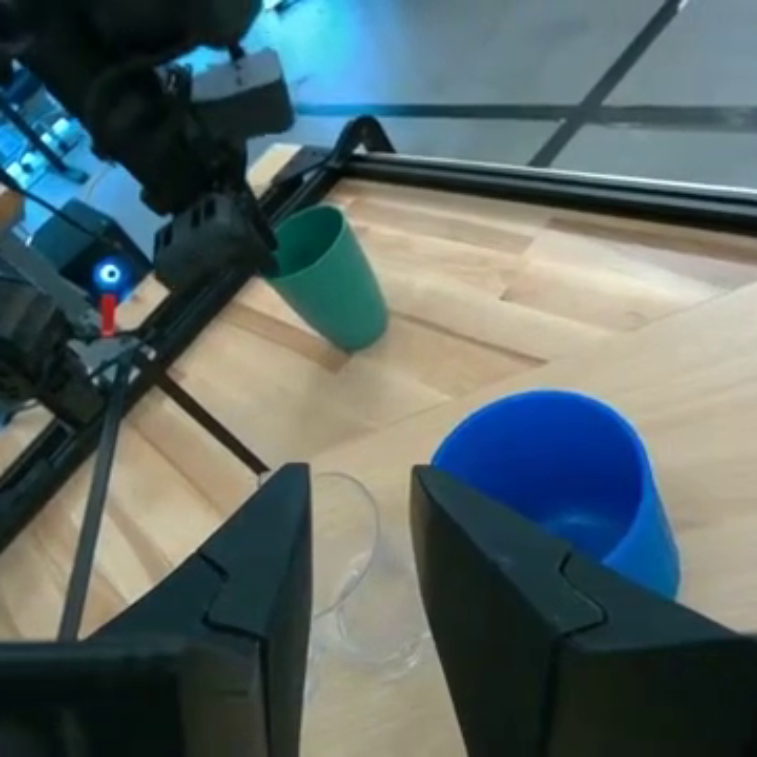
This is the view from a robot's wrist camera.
Using column numbers that increase to the right, is the column of the blue mug the bigger number compared with the dark green cup? Yes
Is the blue mug most distant from the right or left edge of the photo? Left
Which fits the blank to make this true, farther from or closer to: 'the blue mug is ___ the camera than the dark green cup'? Closer to
